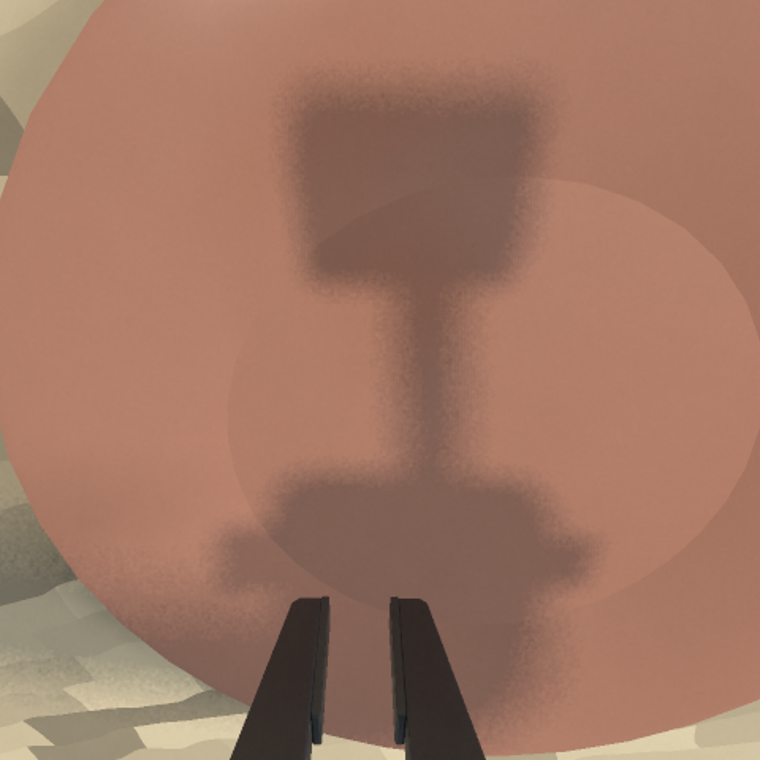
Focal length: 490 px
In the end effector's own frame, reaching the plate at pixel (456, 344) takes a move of 2.1 centimeters right, 3.2 centimeters up and 4.0 centimeters forward.
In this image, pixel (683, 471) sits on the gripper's right.
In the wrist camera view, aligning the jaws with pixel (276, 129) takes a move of 1.4 centimeters left and 7.4 centimeters up.
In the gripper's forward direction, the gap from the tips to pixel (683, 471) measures 3.7 centimeters.
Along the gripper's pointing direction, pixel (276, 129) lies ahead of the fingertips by 3.6 centimeters.
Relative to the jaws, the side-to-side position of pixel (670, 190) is 5.6 centimeters right.
